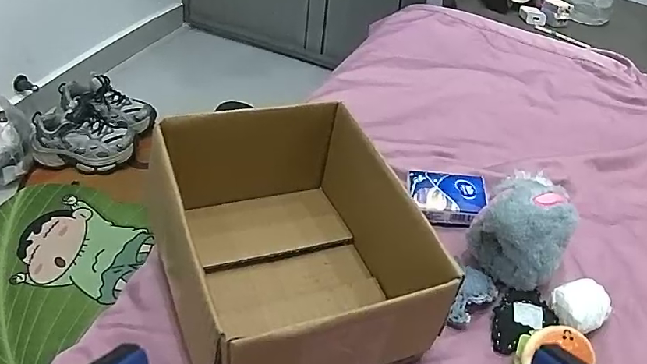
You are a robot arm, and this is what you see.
The true width of the grey fluffy plush @ (523,231) is 3 inches.
The distance from the grey fluffy plush @ (523,231) to the white label @ (527,316) is 3 inches.
Along the camera's viewing axis, the white label @ (527,316) is 17 inches out.
The distance between the lens and the grey fluffy plush @ (523,231) is 17 inches.
